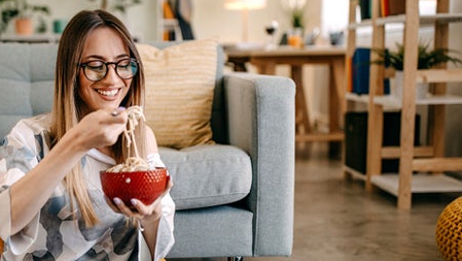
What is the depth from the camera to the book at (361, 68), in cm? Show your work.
Opposite edges: (361, 47), (360, 94)
True size parallel to the image plane: about 29.3 cm
Size in pixels = sqrt((361 - 360)^2 + (94 - 47)^2) = 47 px
Focal length: about 630 px
Depth = focal length * true size / size in pixels = 630 * 29.3 / 47 = 392.7 cm
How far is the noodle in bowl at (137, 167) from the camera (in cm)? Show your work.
Opposite edges: (133, 106), (133, 210)
True size parallel to the image plane: about 18.5 cm
Size in pixels = 210 - 106 = 104 px
Depth = focal length * true size / size in pixels = 630 * 18.5 / 104 = 112.1 cm
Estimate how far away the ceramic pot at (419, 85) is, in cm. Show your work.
Opposite edges: (390, 85), (429, 85)
True size parallel to the image plane: about 20.1 cm
Size in pixels = 429 - 390 = 39 px
Depth = focal length * true size / size in pixels = 630 * 20.1 / 39 = 324.7 cm
